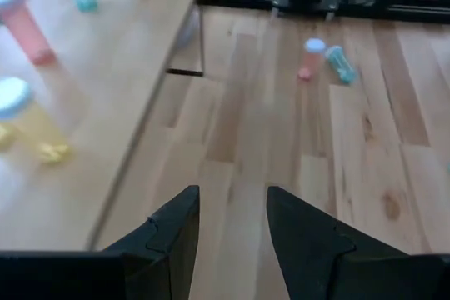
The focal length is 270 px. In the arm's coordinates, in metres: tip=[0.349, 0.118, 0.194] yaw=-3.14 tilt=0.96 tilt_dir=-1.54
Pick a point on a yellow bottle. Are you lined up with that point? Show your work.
Yellow bottle: pixel (5, 100)
Going straight down, the gripper lands at: (231, 285)
Gap right in the image ≈ -0.124 m
Gap up in the image ≈ 0.060 m
Image right, in the arm's axes = (cos(yaw), sin(yaw)) = (cos(-3.14), sin(-3.14)) = (-1.000, -0.002)
Image up, in the arm's axes = (-sin(yaw), cos(yaw)) = (0.002, -1.000)
Move = gap right * image right + gap up * image up = -0.124 * (-1.000, -0.002) + 0.060 * (0.002, -1.000) = (0.124, -0.060) m
New position = tip + move = (0.349, 0.118) + (0.124, -0.060) = (0.473, 0.058) m
Distance to move = sqrt(0.124^2 + (-0.060)^2) = 0.138 m
Lined up (within 0.02 m)? 0.138 >= 0.02, so no
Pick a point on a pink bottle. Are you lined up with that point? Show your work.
Pink bottle: pixel (12, 20)
Going straight down, the gripper lands at: (231, 285)
Gap right in the image ≈ -0.177 m
Gap up in the image ≈ 0.168 m
Image right, in the arm's axes = (cos(yaw), sin(yaw)) = (cos(-3.14), sin(-3.14)) = (-1.000, -0.002)
Image up, in the arm's axes = (-sin(yaw), cos(yaw)) = (0.002, -1.000)
Move = gap right * image right + gap up * image up = -0.177 * (-1.000, -0.002) + 0.168 * (0.002, -1.000) = (0.177, -0.168) m
New position = tip + move = (0.349, 0.118) + (0.177, -0.168) = (0.526, -0.050) m
Distance to move = sqrt(0.177^2 + (-0.168)^2) = 0.244 m
Lined up (within 0.02 m)? 0.244 >= 0.02, so no
